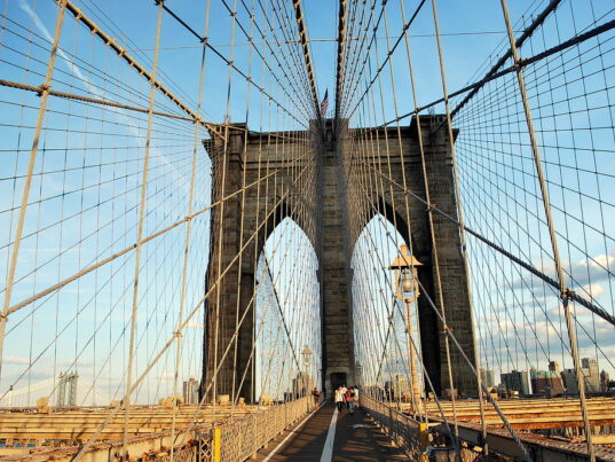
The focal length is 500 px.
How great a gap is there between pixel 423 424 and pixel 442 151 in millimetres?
19617

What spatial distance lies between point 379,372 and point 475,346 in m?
8.45

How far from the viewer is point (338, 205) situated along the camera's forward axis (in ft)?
89.9

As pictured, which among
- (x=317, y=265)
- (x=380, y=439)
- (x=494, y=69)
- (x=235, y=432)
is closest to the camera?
(x=494, y=69)

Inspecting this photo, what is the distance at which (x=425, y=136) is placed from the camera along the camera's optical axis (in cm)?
2434

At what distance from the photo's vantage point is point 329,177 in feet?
93.4

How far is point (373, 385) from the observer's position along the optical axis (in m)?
14.0

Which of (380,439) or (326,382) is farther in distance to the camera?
(326,382)

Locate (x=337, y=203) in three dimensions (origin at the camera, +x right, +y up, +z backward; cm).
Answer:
(164, 151, -2748)

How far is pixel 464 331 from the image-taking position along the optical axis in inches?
807

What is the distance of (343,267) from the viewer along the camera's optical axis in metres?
27.5

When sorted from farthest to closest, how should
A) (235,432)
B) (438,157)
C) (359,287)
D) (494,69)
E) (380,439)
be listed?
1. (438,157)
2. (359,287)
3. (380,439)
4. (235,432)
5. (494,69)

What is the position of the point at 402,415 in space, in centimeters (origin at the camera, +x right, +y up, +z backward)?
(124, -241, -652)

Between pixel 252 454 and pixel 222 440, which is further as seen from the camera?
pixel 252 454

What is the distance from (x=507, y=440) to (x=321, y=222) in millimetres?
23468

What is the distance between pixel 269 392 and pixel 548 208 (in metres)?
10.9

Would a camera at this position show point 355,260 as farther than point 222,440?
Yes

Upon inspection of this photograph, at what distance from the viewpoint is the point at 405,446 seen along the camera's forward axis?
6316 millimetres

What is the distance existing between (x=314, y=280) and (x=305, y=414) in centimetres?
1005

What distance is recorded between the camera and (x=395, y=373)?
13.8 meters

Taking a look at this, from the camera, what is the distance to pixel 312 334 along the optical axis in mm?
22532

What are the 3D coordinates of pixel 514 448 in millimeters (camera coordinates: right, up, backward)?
(1179, -1237, -2826)

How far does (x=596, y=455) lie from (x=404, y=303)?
801cm
